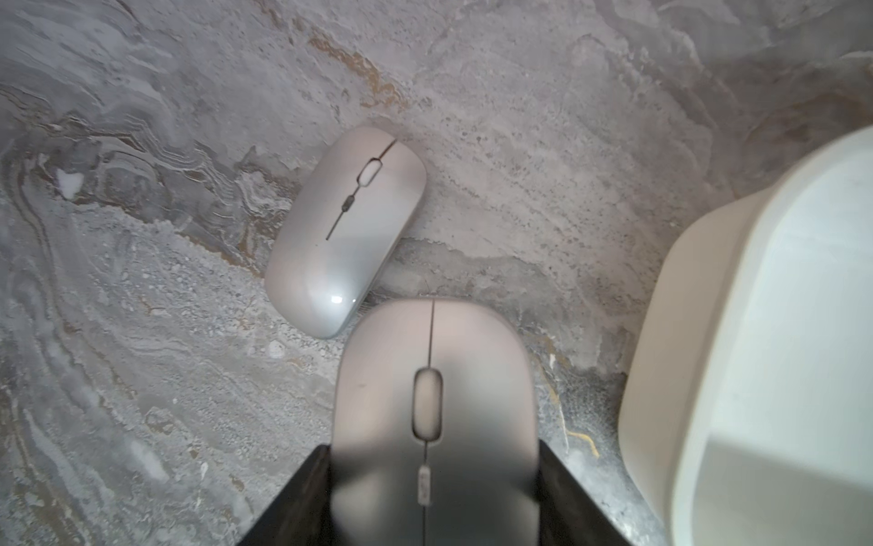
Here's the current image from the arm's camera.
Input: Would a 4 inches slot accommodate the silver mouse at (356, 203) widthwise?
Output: yep
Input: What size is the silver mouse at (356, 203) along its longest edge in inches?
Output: 4 inches
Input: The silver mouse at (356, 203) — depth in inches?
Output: 6 inches
